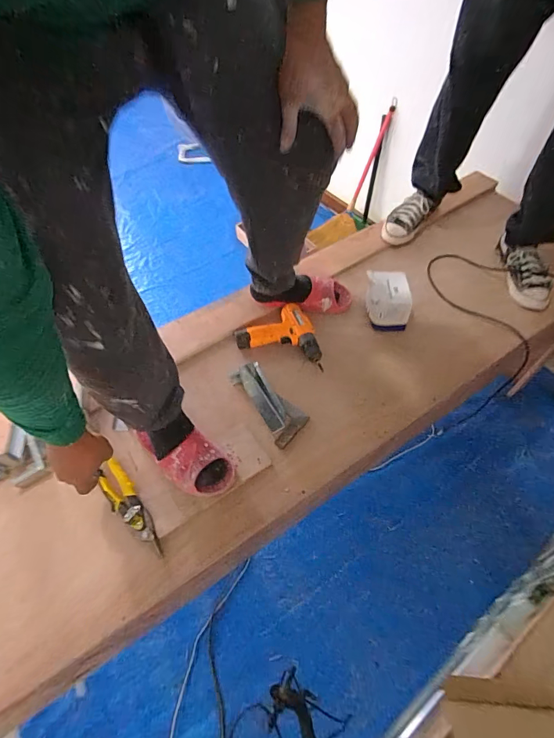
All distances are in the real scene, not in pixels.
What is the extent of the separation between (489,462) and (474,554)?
1.255ft

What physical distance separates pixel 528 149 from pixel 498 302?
0.695 m

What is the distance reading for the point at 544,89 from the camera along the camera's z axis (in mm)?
1251

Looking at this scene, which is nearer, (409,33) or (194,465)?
(194,465)

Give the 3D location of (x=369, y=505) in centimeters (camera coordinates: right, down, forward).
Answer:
(38.3, 56.7, 157.6)

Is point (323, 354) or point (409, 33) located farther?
point (409, 33)

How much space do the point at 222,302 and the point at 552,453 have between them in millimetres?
1566

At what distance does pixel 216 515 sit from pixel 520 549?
46.34 inches

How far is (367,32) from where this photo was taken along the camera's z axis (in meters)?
1.780

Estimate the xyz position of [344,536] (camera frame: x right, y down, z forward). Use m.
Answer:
(0.271, 0.673, 1.514)

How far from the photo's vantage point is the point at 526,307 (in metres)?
1.053

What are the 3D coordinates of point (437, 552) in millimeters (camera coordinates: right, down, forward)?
(594, 680, 1400)

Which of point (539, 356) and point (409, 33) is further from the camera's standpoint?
point (409, 33)

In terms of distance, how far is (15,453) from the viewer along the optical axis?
2.755ft

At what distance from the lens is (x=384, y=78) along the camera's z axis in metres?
1.813

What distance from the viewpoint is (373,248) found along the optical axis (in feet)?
3.983

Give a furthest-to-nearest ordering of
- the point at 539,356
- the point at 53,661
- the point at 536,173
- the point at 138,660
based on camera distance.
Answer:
the point at 539,356 > the point at 138,660 > the point at 536,173 > the point at 53,661

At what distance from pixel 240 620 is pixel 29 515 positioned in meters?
0.842

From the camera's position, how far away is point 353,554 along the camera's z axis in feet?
4.812

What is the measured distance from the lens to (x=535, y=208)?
1007 mm

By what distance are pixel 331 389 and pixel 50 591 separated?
2.370ft

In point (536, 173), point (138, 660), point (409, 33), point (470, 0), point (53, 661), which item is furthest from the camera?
point (409, 33)

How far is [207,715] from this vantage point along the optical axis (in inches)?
45.24
